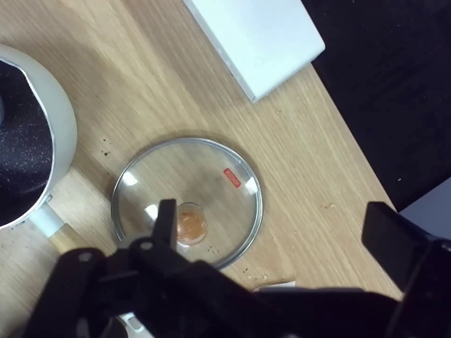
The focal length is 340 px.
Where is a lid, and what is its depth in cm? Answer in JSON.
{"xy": [190, 170], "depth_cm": 38.4}
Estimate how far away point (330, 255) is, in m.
0.437
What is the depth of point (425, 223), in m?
1.283
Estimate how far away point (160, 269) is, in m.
0.100
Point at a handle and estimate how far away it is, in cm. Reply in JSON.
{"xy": [61, 234], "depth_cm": 30.9}
